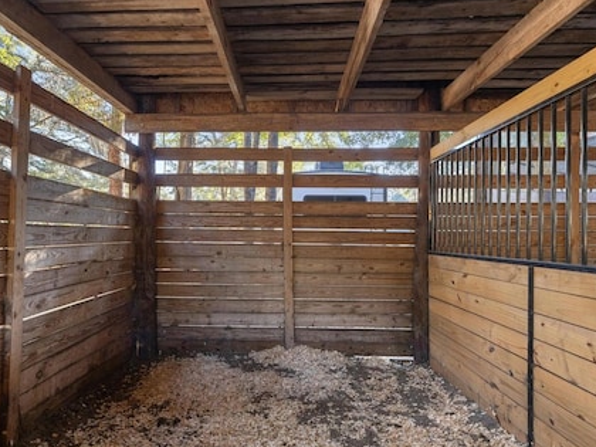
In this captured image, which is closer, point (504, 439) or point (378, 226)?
point (504, 439)

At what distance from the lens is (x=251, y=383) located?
2924mm

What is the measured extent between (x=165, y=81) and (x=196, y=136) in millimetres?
4778

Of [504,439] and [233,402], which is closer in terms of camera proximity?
[504,439]

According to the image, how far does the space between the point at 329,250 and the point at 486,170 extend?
1.46 meters

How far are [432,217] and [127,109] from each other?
2902mm

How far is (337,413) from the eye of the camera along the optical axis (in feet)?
8.24

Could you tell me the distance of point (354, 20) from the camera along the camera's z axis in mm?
2344

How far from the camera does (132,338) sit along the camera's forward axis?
342 cm

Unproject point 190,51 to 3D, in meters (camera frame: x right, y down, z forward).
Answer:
(-0.75, -1.19, 2.69)

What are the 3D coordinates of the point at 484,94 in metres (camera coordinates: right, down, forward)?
(1.67, -1.16, 3.67)

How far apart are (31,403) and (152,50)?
2.33 m

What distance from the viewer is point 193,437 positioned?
2139 millimetres

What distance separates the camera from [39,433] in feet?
6.73

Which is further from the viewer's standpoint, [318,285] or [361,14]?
[318,285]

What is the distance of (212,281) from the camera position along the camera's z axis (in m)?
3.63

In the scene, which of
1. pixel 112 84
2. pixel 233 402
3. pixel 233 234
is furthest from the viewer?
pixel 233 234

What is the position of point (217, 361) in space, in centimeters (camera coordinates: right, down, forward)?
(-72, 123, 340)

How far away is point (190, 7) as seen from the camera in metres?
2.15

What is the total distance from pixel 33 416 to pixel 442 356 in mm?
2889

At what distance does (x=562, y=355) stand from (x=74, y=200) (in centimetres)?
286

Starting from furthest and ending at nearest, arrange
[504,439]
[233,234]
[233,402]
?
1. [233,234]
2. [233,402]
3. [504,439]
